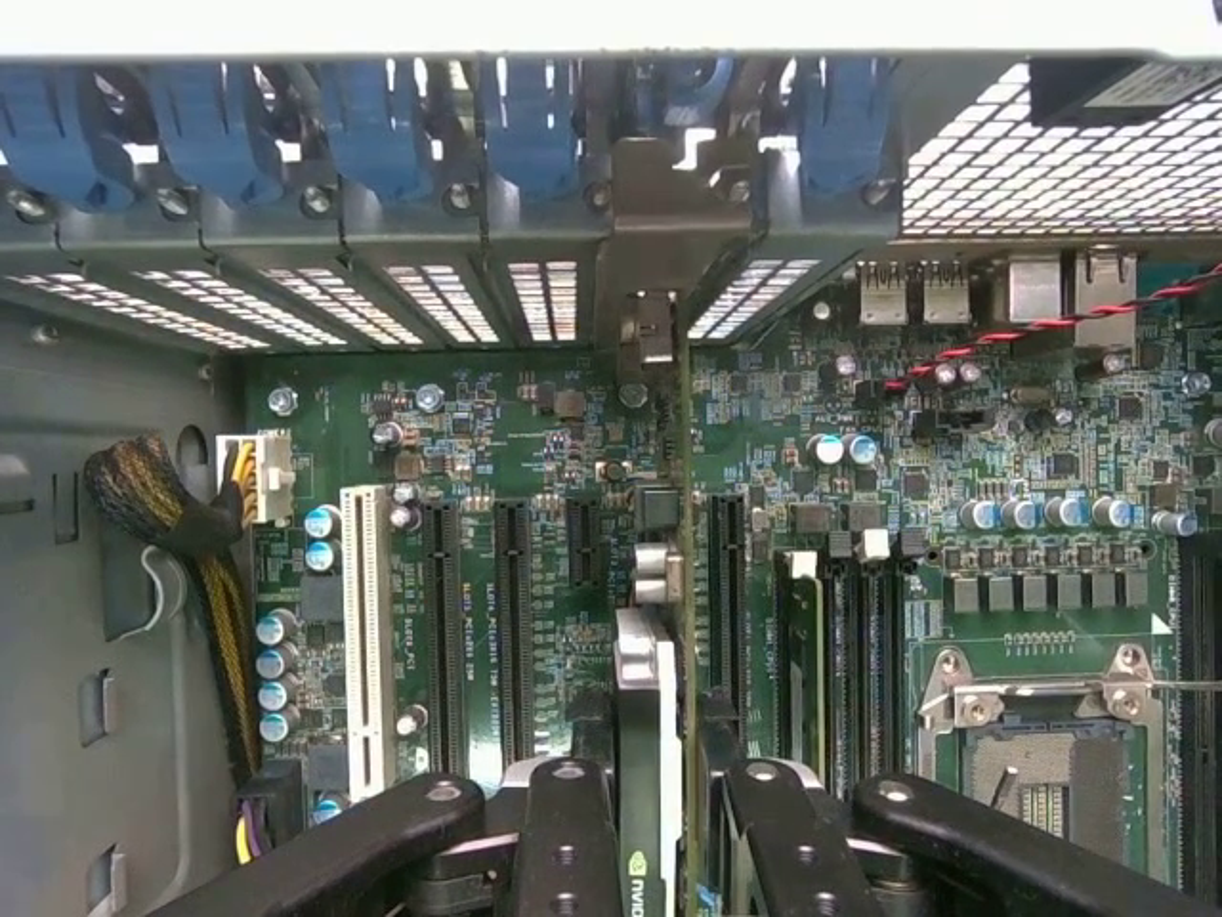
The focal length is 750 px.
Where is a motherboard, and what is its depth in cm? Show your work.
Pixel: (936, 564)
Opposite edges: (254, 544), (1179, 591)
Span in the image = sqrt((1179 - 254)**2 + (591 - 544)**2) = 926 px
Physical span ~ 27.4 cm
Distance from the camera = focal length * physical span / span in the image = 750 * 27.4 / 926 = 22.2 cm
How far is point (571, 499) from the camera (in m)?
0.213
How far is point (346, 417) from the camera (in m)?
0.214
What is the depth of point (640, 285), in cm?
13.8
